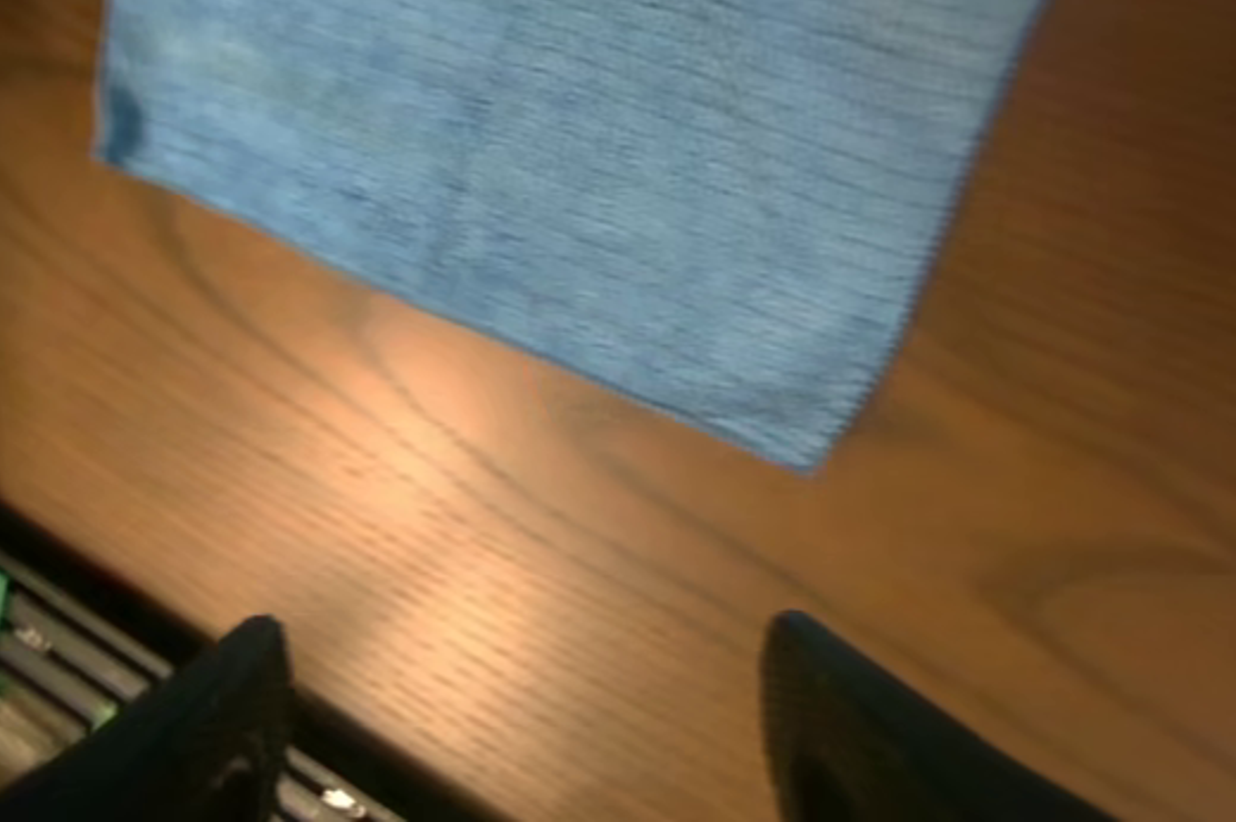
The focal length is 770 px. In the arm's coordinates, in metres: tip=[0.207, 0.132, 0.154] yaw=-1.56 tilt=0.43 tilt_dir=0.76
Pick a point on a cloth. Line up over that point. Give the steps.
Cloth: pixel (631, 157)
Spot straight below the gripper: (672, 442)
Offset right in the image ≈ -0.015 m
Offset up in the image ≈ 0.091 m
Image right, in the arm's axes = (cos(yaw), sin(yaw)) = (cos(-1.56), sin(-1.56)) = (0.011, -1.000)
Image up, in the arm's axes = (-sin(yaw), cos(yaw)) = (1.000, 0.011)
Move = offset right × image right + offset up × image up = -0.015 × (0.011, -1.000) + 0.091 × (1.000, 0.011) = (0.091, 0.016) m
New position = tip + move = (0.207, 0.132) + (0.091, 0.016) = (0.298, 0.148) m
Length of the move = √(0.091² + 0.016²) = 0.092 m
Lined up to begin with (within 0.02 m)? 0.092 ≥ 0.02, so no
